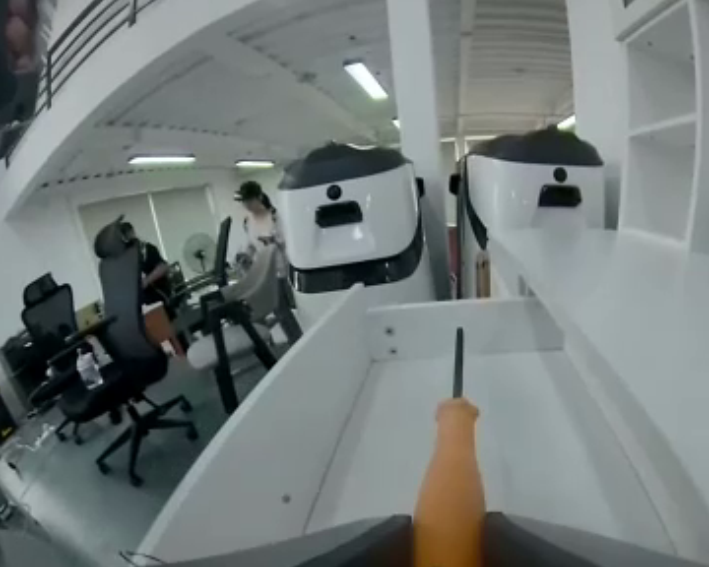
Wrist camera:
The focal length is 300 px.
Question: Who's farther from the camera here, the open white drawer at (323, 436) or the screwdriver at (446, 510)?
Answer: The open white drawer

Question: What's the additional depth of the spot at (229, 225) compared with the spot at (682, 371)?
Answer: 196.9cm

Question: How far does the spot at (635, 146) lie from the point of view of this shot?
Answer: 53.3cm

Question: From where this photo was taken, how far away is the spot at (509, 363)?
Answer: 35.9cm

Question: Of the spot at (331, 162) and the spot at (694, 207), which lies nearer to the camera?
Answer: The spot at (694, 207)

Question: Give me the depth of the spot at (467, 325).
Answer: 39.7cm

